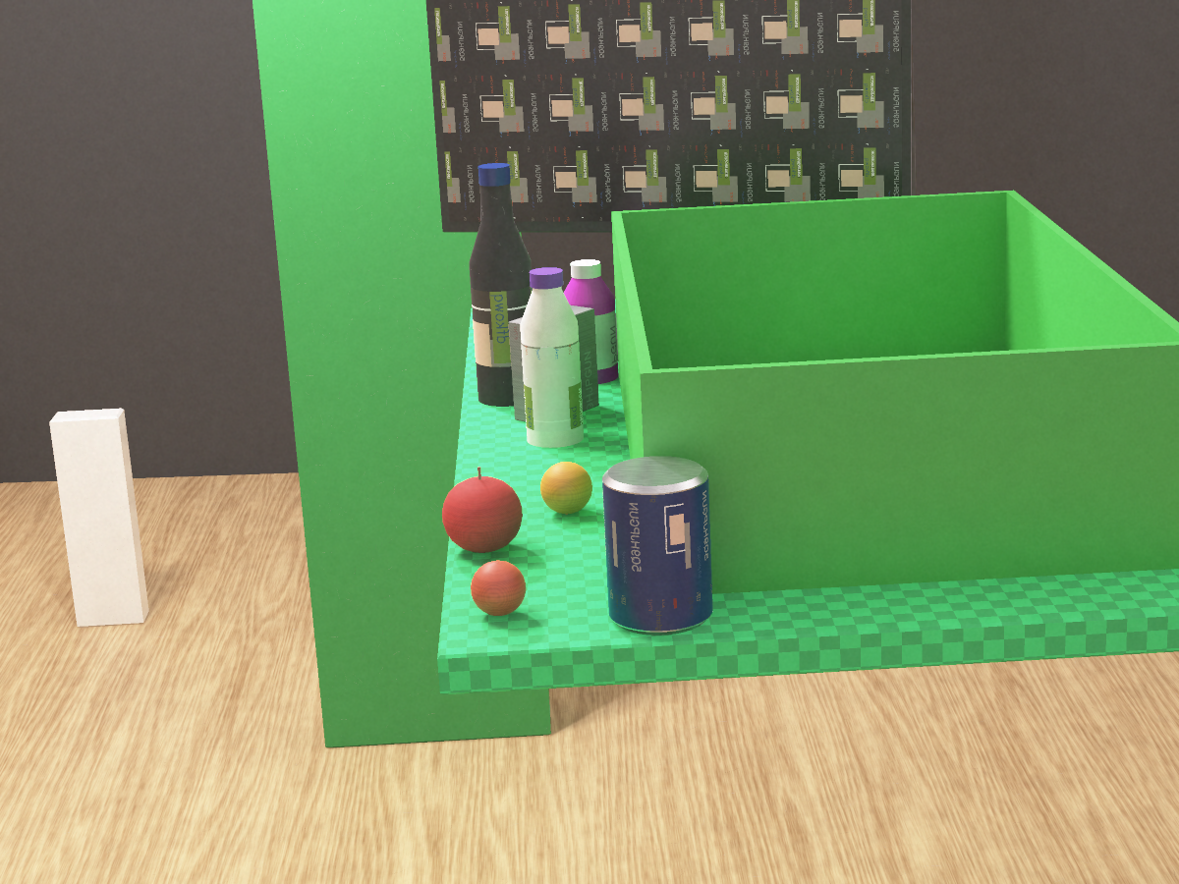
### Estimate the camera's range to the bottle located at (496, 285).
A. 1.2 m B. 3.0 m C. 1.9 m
C

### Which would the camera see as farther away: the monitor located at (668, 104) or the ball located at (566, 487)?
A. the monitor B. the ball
A

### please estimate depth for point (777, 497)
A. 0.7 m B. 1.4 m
B

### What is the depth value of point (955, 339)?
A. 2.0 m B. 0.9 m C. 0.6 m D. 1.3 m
A

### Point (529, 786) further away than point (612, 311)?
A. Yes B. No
A

